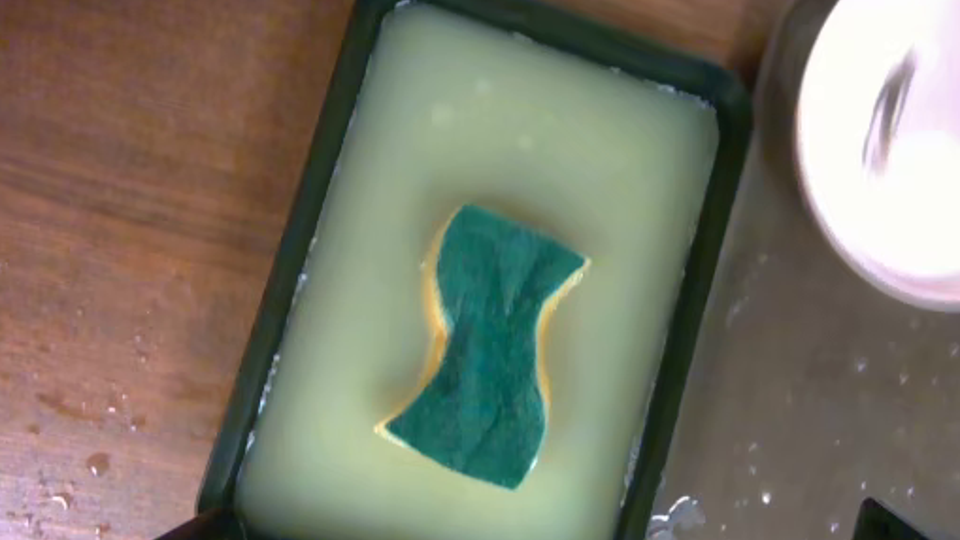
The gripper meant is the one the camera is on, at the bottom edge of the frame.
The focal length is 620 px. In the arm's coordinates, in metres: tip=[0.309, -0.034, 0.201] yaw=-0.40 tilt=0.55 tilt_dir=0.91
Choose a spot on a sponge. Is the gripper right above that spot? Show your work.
Sponge: pixel (470, 423)
Going straight down, the gripper lands at: (486, 419)
Error right in the picture ≈ -0.007 m
Error up in the picture ≈ -0.002 m
Picture right, in the arm's axes = (cos(yaw), sin(yaw)) = (cos(-0.40), sin(-0.40)) = (0.921, -0.389)
Picture up, in the arm's axes = (-sin(yaw), cos(yaw)) = (0.389, 0.921)
Move = error right × picture right + error up × picture up = -0.007 × (0.921, -0.389) + (-0.002) × (0.389, 0.921) = (-0.007, 0.001) m
Target = tip + move = (0.309, -0.034) + (-0.007, 0.001) = (0.302, -0.033) m
Length of the move = √((-0.007)² + 0.001²) = 0.007 m
Lined up (within 0.02 m)? 0.007 < 0.02, so yes
